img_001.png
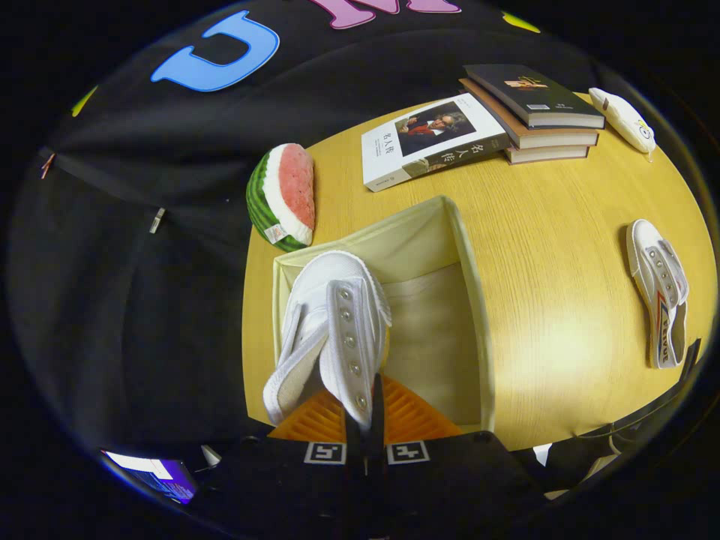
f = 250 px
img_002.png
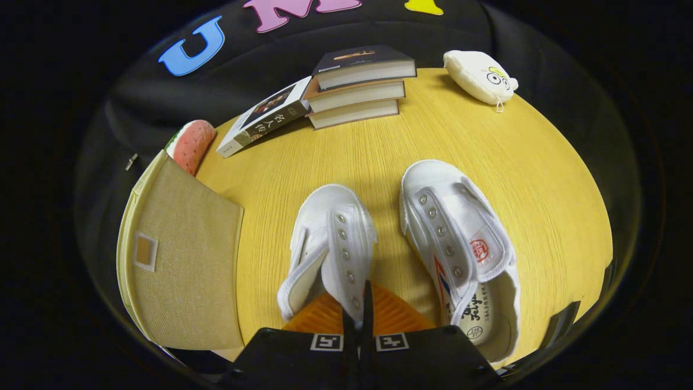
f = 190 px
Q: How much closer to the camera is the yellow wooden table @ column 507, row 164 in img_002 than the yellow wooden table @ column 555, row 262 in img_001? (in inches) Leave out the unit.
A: 2.4
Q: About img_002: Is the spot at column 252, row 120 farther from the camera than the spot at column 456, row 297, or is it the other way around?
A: spot at column 252, row 120
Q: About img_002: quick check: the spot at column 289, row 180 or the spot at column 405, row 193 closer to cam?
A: spot at column 405, row 193
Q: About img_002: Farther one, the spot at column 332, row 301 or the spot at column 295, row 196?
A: spot at column 295, row 196
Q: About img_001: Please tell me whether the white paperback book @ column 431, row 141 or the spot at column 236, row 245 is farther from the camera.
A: spot at column 236, row 245
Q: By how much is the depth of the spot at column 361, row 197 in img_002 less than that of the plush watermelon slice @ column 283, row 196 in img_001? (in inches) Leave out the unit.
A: 7.8
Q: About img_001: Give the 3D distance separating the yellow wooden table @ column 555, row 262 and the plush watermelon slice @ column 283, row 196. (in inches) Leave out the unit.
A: 18.8
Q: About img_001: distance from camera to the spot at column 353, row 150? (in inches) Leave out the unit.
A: 20.9
